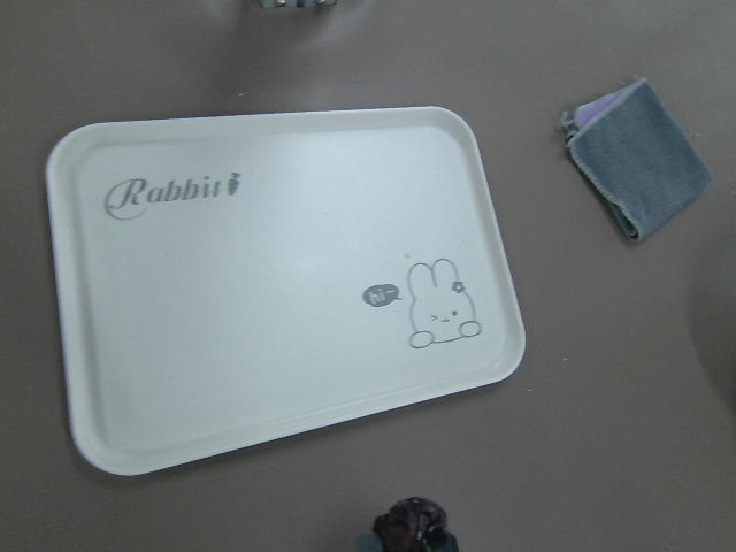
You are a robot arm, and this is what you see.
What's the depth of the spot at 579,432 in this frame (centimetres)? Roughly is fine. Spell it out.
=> Forty-two centimetres.
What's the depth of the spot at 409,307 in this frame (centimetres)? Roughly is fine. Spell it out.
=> Forty centimetres.
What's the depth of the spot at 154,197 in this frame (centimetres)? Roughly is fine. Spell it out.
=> Thirty-six centimetres.
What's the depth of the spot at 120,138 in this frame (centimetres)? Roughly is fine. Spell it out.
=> Thirty-six centimetres.
